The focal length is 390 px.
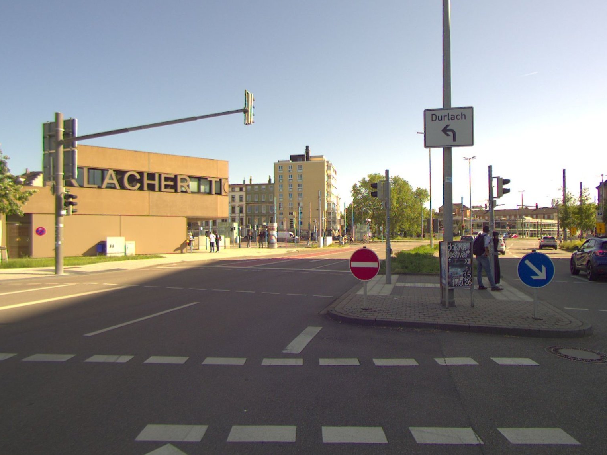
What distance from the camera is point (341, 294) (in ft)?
29.3

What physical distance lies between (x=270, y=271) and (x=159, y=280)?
439 centimetres

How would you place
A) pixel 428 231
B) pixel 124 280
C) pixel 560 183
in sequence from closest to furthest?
pixel 124 280 → pixel 428 231 → pixel 560 183

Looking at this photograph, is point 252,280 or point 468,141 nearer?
point 468,141

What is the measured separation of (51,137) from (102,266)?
5.54 meters

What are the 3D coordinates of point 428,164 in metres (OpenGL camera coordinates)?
(13.34, 6.47, -41.38)

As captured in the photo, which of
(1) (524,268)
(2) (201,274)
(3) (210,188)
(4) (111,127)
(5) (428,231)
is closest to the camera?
(1) (524,268)

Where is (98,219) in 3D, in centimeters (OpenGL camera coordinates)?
(-1452, 55, -2831)

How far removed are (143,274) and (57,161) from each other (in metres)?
6.53

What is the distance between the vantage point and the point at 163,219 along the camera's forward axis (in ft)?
101

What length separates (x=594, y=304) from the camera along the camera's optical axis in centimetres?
847

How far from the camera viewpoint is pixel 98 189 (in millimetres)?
28404

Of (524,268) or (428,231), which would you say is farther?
(428,231)

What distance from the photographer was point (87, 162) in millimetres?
27973

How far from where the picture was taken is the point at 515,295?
9.27 metres

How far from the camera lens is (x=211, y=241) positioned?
34.4m

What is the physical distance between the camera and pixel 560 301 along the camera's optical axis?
8.67 meters

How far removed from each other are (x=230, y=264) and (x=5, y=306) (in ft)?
34.9

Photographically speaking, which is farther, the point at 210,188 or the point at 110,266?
the point at 210,188

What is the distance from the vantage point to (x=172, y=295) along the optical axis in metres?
9.24

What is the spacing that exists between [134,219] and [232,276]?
19.5 meters

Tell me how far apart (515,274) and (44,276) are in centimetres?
1471

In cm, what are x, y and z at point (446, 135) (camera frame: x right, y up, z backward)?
(286, 176, -774)
